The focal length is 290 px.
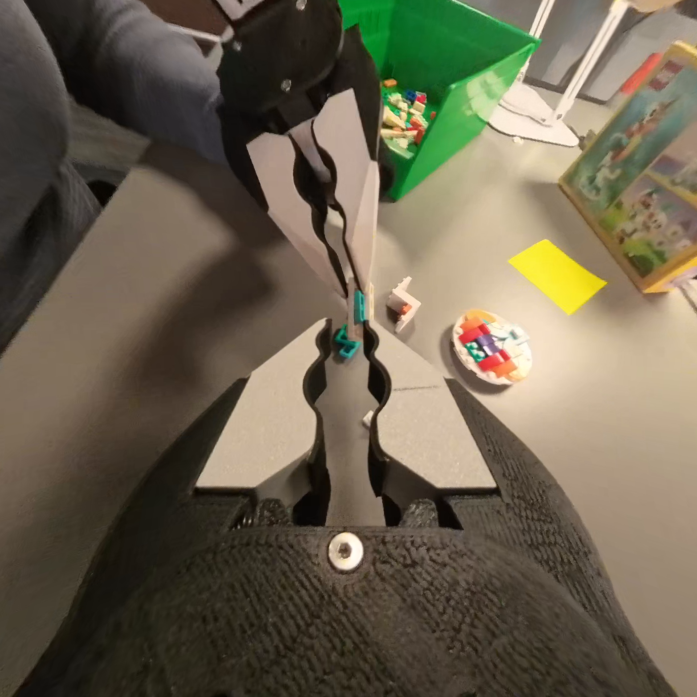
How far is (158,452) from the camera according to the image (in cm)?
15.5

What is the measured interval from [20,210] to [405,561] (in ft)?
0.849

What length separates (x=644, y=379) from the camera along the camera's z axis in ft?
0.828

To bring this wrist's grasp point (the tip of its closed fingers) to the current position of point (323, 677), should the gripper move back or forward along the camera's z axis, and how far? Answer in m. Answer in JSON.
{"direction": "back", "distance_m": 0.115}

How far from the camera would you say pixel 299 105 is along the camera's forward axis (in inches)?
6.29

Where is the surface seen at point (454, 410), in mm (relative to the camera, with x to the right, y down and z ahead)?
(30, 18, 83)

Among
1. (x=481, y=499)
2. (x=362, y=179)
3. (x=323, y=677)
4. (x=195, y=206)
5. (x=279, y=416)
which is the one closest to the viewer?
(x=323, y=677)

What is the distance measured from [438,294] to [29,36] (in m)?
0.294

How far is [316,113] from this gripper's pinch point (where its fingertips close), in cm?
12.2

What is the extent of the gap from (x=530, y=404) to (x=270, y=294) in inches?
8.30

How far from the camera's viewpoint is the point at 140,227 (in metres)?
0.227

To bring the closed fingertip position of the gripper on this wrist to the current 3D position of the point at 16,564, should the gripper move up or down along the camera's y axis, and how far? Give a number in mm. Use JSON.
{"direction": "down", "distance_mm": 105}

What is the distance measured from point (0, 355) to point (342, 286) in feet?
0.661

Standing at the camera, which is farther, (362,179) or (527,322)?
(527,322)

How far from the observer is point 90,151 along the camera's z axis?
4.120 ft

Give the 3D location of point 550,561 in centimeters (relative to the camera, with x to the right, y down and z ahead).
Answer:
(3.6, 3.8, 5.2)

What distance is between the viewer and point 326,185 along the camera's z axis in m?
0.202

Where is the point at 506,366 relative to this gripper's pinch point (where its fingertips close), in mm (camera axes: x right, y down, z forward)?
(114, 26, 58)

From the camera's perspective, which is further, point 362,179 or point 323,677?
point 362,179

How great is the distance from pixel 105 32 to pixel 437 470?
40.6 cm

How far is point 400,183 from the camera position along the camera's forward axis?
0.928ft

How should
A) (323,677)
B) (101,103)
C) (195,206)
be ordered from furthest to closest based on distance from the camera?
(101,103) > (195,206) > (323,677)

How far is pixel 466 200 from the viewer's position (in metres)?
0.338

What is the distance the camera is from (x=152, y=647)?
0.040 meters

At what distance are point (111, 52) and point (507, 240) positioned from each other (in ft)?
1.312

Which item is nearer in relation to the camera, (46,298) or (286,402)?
(286,402)

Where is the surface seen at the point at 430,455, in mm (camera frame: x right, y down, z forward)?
(20, 26, 71)
